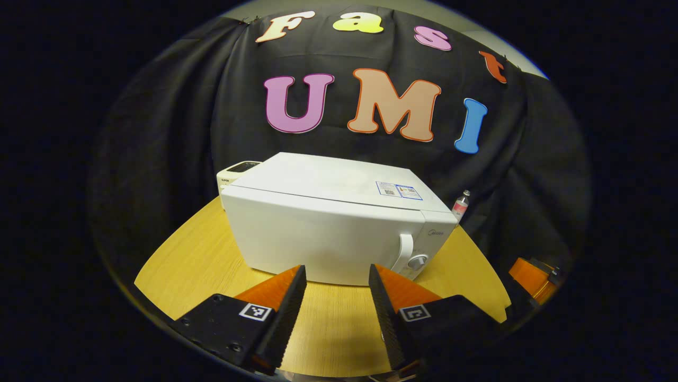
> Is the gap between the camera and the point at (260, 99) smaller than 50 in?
yep
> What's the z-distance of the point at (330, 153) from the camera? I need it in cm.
about 65.6 cm
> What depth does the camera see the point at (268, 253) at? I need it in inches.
about 10.8 in
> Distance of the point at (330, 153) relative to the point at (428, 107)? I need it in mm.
about 445 mm
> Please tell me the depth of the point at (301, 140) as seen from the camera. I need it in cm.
about 65.1 cm
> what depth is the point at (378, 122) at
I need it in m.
about 0.557 m
